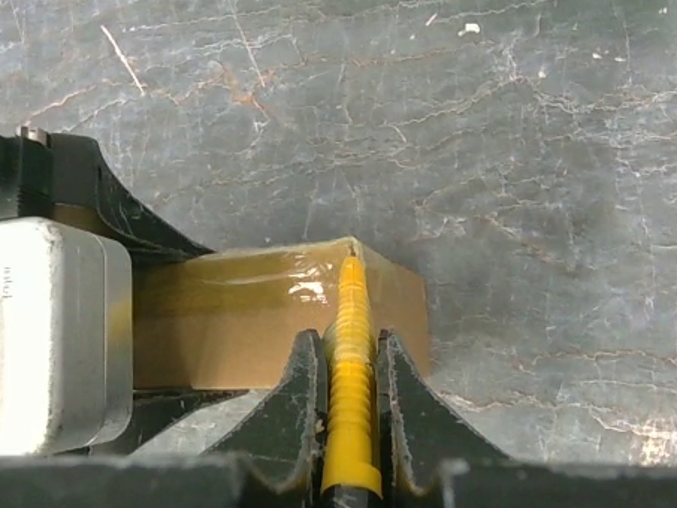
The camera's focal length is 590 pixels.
Which has the lower depth value, point (163, 154) or point (38, 434)?
point (38, 434)
Next, the distance between point (163, 154) and point (659, 224). Report lengths in centimeters. Round it. Just the number.
28
Tell me: point (121, 50) or point (659, 224), which is nearer the camera?
point (659, 224)
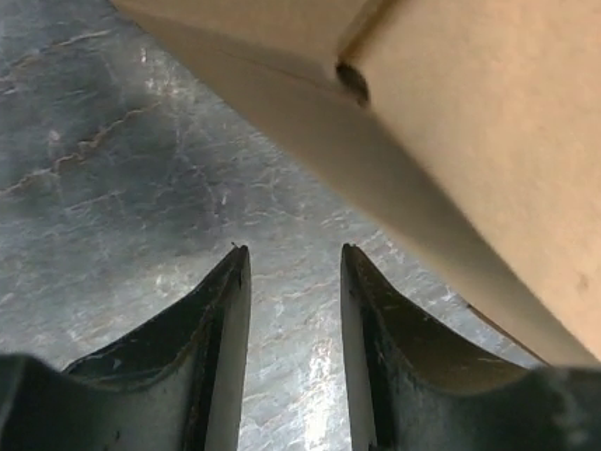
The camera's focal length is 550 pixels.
Which has the lower depth value, point (227, 450) or point (90, 133)?
point (227, 450)
Next, the distance between point (399, 285) and point (166, 84). Report lengths in centimeters. Round it. Just the number.
11
Tell me: point (166, 84) or point (399, 285), which is nearer the camera?
point (166, 84)
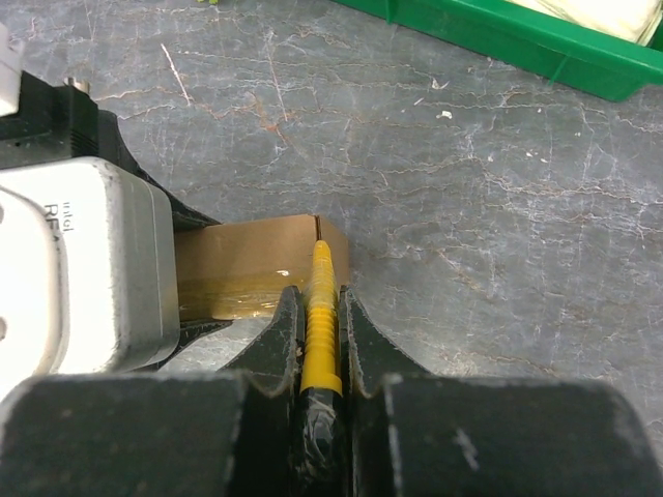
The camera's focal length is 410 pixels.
Which has the lower depth value, point (311, 461) or point (290, 158)?
point (311, 461)
Next, the distance between point (290, 158) and point (404, 234). Report lengths in centimeters. Round it. Just the number.
11
Tell me: point (92, 225) or point (414, 64), which is nearer the camera?
point (92, 225)
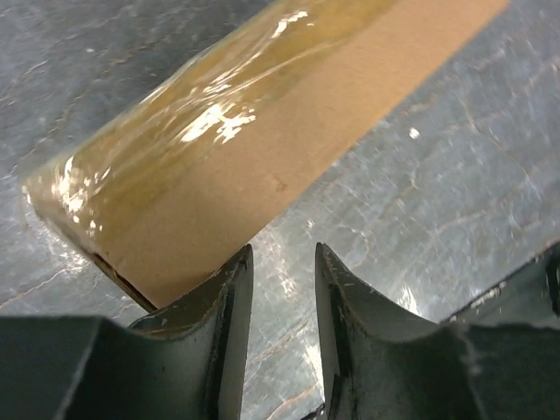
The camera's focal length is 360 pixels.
Which has the lower depth value, point (225, 279) or point (284, 389)?
point (225, 279)
Next, the distance between point (225, 279) and point (179, 214). Report lengths in centimeters. Round it. Just the number.
3
Tell me: point (154, 24) or point (154, 169), which is nearer the camera?
point (154, 169)
